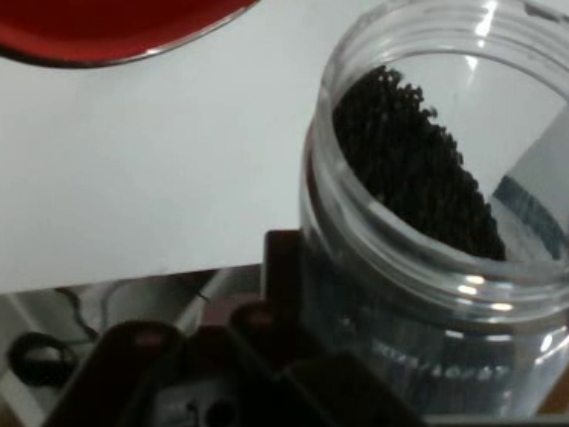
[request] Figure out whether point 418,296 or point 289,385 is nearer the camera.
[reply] Of point 289,385 and point 418,296, nearest the camera position is point 289,385.
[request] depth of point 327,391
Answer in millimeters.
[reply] The range from the camera to point 327,391 is 113 mm.
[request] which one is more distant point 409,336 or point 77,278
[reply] Of point 409,336 and point 77,278, the one farther from the camera is point 77,278.
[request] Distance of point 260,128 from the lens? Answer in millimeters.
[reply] The camera sees point 260,128 at a depth of 451 mm.
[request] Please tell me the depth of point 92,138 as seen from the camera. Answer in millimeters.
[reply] Point 92,138 has a depth from the camera of 363 mm.
